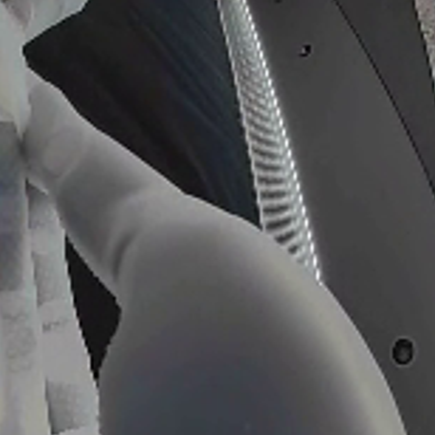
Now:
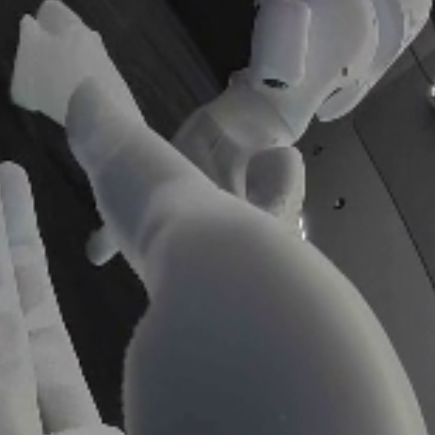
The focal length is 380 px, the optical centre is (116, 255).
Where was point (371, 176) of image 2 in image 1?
[334, 19]
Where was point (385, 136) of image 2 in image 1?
out of view
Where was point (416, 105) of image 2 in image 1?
out of view
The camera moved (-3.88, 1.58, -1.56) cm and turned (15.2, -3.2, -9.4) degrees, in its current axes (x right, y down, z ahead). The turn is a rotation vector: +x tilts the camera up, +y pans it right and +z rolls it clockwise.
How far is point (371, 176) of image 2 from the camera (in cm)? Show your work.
In image 1: (334, 19)
Lens distortion: too large to triangulate
Depth ≈ 189.2 cm
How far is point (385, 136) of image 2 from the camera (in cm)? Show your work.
In image 1: out of view, so can't triangulate
Depth ≈ 195.3 cm
